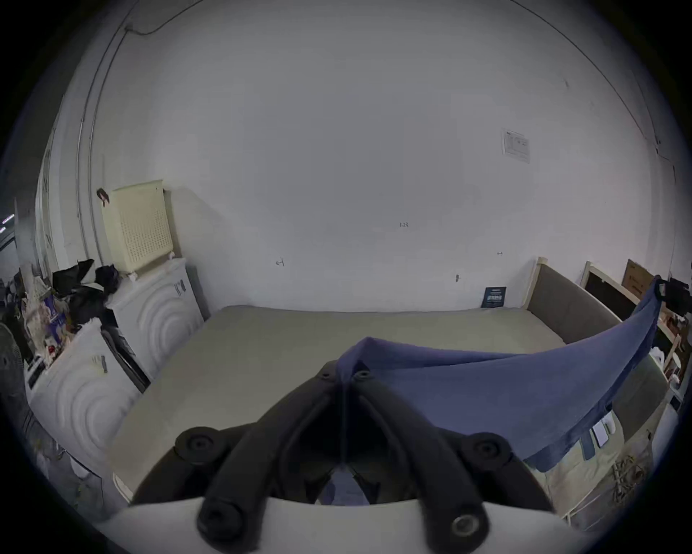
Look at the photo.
Of pixel (x=414, y=142) and pixel (x=410, y=265), the one with the larger depth is pixel (x=410, y=265).
Pixel (x=233, y=327) appears at a camera distance of 0.948 m.
Looking through the camera, pixel (x=294, y=292) is about 1.121 m away.
Relative to the camera, pixel (x=368, y=302) sits at a depth of 1.116 m.
Measured from the camera, pixel (x=212, y=185) is 0.893 m away.
In camera coordinates, pixel (x=518, y=332) has a depth of 0.809 m.
